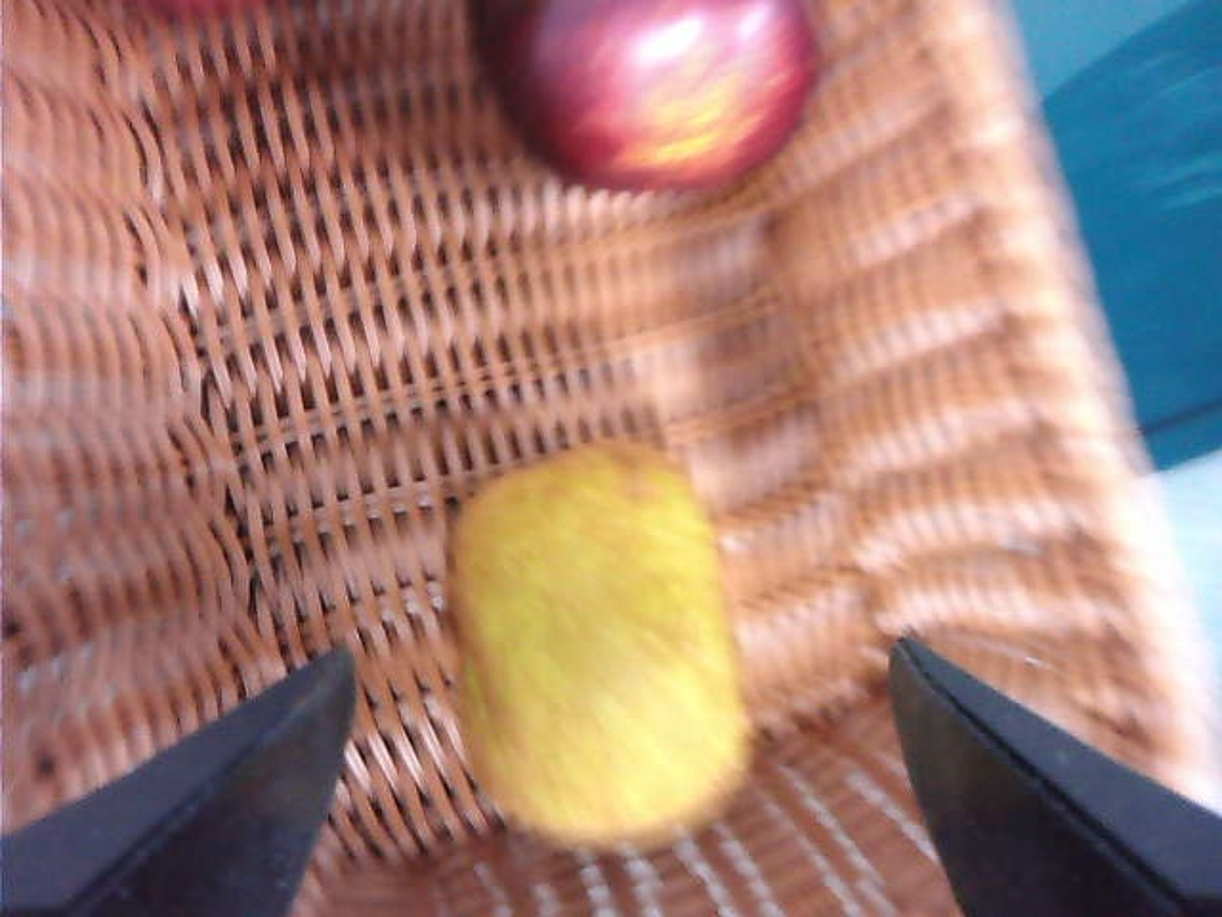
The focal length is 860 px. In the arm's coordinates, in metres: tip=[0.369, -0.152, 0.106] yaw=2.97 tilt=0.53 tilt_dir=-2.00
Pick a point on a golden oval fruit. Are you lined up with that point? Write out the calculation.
Golden oval fruit: pixel (596, 640)
Going straight down, the gripper lands at: (616, 658)
Gap right in the picture ≈ -0.003 m
Gap up in the picture ≈ 0.002 m
Picture right, in the arm's axes = (cos(yaw), sin(yaw)) = (cos(2.97), sin(2.97)) = (-0.985, 0.171)
Picture up, in the arm's axes = (-sin(yaw), cos(yaw)) = (-0.171, -0.985)
Move = gap right × picture right + gap up × picture up = -0.003 × (-0.985, 0.171) + 0.002 × (-0.171, -0.985) = (0.003, -0.002) m
New position = tip + move = (0.369, -0.152) + (0.003, -0.002) = (0.372, -0.154) m
Distance to move = √(0.003² + (-0.002)²) = 0.004 m
Lined up (within 0.02 m)? 0.004 < 0.02, so yes
